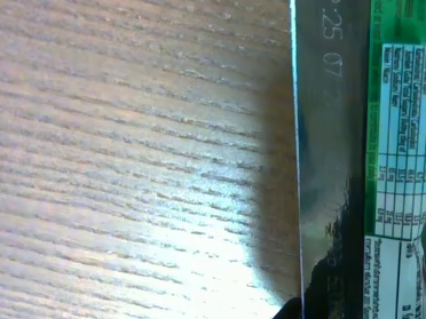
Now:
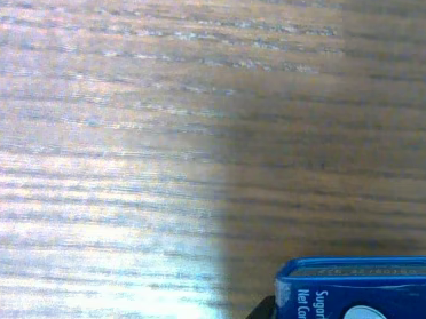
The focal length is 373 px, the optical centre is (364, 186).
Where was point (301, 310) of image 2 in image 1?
moved
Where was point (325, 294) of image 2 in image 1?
moved
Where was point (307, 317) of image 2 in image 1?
moved
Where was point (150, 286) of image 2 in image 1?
out of view
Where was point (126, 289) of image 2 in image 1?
out of view
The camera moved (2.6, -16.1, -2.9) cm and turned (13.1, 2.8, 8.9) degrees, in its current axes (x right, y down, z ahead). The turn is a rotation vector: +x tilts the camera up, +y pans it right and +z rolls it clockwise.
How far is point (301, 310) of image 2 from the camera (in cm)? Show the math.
Match in image 1: it moved, so can't triangulate
Depth ≈ 7.4 cm
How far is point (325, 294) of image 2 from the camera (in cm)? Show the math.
Match in image 1: it moved, so can't triangulate
Depth ≈ 7.4 cm
